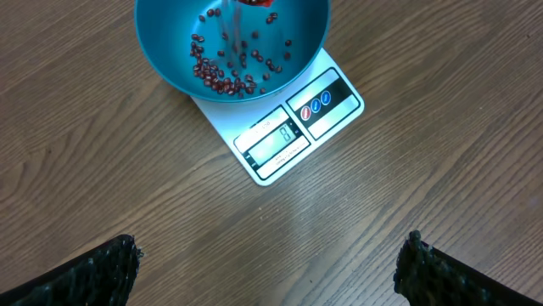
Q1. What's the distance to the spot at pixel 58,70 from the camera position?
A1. 0.334 m

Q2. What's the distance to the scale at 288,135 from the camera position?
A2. 0.304 m

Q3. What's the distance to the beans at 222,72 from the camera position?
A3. 0.294 m

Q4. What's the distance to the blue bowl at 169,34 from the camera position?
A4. 0.275 m

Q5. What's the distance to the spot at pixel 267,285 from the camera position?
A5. 0.301 m

